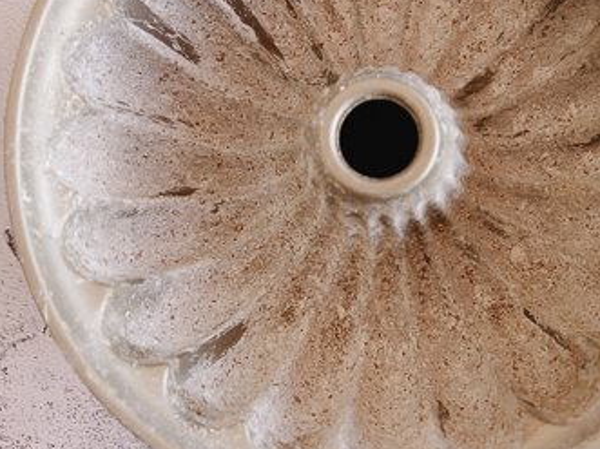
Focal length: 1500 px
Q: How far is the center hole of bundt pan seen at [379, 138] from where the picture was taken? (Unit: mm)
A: It's 506 millimeters away.
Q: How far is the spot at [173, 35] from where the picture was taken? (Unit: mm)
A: It's 506 millimeters away.
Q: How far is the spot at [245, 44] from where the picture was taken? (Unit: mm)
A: It's 516 millimeters away.
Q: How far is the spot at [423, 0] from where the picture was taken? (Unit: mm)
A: It's 517 millimeters away.
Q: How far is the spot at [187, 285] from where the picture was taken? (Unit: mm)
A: It's 504 millimeters away.
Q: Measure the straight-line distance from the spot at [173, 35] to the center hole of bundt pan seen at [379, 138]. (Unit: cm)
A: Close to 7.8 centimeters.
